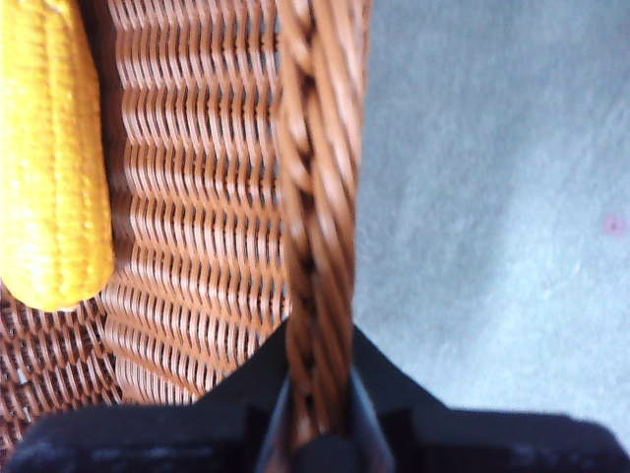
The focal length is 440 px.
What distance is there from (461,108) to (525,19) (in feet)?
0.160

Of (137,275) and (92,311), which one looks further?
(92,311)

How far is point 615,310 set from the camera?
0.233m

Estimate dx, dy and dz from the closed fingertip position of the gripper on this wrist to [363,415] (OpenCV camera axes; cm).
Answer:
(0.8, 1.0, -4.6)

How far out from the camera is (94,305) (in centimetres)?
24.2

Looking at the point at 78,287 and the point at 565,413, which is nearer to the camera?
the point at 78,287

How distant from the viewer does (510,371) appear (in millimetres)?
251

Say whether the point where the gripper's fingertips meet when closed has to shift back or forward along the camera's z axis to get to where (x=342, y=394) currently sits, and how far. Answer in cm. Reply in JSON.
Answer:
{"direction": "back", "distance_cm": 3.7}

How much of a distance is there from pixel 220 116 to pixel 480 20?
0.135 meters

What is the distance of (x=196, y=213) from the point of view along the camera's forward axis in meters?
0.194

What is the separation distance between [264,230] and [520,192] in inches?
5.39

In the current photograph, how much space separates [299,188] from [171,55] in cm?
13.2

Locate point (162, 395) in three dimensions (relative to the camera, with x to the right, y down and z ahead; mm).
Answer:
(-78, 79, 219)

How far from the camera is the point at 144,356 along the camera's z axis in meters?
0.225

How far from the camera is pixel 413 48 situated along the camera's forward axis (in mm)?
224

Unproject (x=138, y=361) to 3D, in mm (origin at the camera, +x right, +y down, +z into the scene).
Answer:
(-94, 64, 227)

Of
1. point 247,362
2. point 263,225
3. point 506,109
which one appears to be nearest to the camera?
point 247,362

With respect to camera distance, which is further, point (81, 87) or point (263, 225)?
point (81, 87)

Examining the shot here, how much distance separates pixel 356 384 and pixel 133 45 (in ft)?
0.597

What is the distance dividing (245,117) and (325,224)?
10.1cm

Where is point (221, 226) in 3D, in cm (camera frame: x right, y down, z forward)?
(-4.3, -0.4, 18.7)

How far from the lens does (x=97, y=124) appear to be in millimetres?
210

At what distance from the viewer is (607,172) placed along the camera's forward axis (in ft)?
0.722

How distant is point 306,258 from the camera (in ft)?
0.301

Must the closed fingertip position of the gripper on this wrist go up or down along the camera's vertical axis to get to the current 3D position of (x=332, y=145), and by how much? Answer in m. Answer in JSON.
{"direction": "up", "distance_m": 0.043}

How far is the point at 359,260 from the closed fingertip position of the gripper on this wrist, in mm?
125

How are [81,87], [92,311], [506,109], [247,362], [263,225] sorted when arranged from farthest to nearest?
[92,311] > [506,109] > [81,87] > [263,225] > [247,362]
